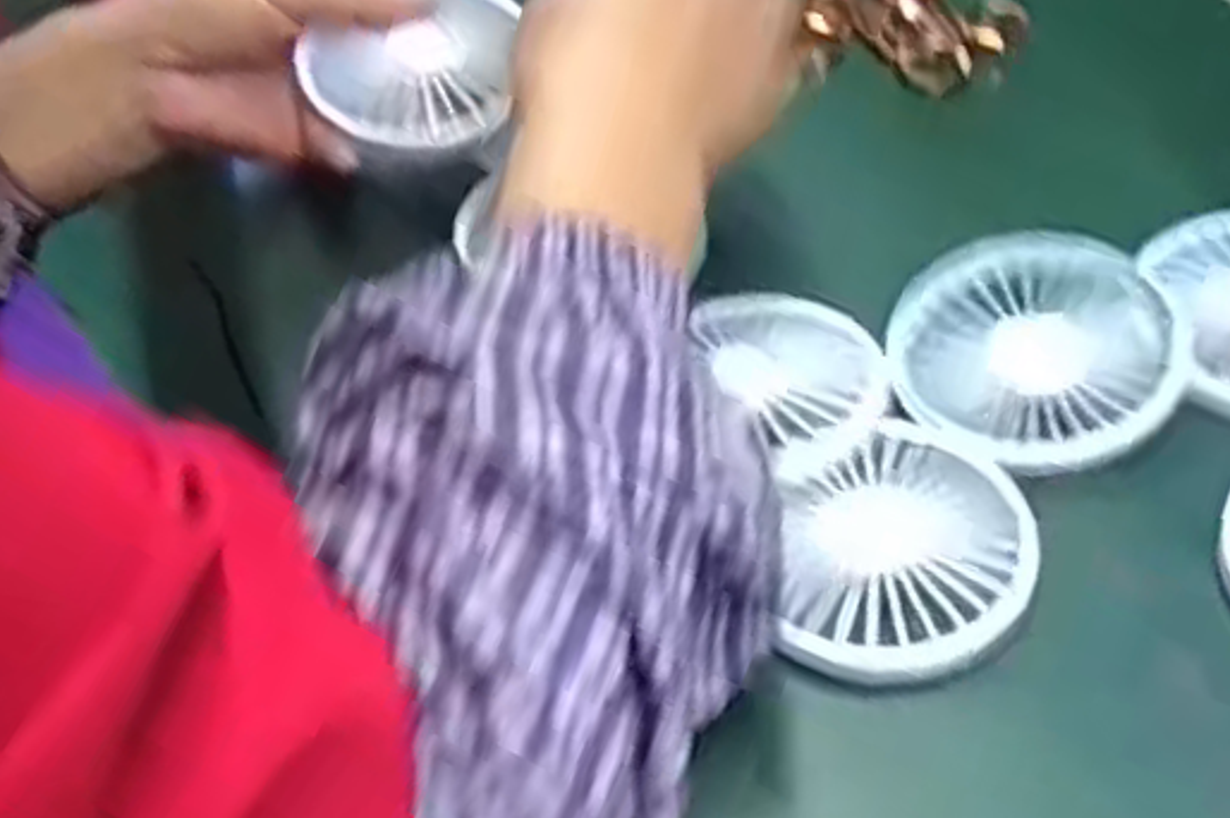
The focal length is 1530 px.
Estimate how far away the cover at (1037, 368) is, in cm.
48.5
